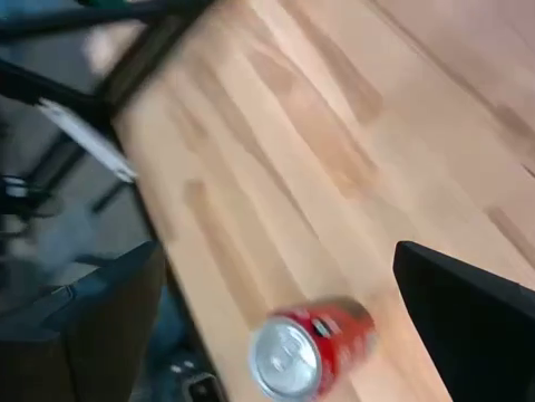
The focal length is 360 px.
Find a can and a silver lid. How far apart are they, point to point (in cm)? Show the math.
Can: at (314, 340), depth ≈ 23.4 cm
Silver lid: at (284, 359), depth ≈ 23.7 cm
Difference in the image plane ≈ 2.4 cm
Depth difference = 23.7 - 23.4 = 0.3 cm
Straight-line distance = √(difference in the image plane² + depth difference²) = √(2.4² + 0.3²) = 2.4 cm
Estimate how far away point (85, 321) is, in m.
0.064
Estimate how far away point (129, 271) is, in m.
0.082
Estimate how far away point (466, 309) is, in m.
0.077
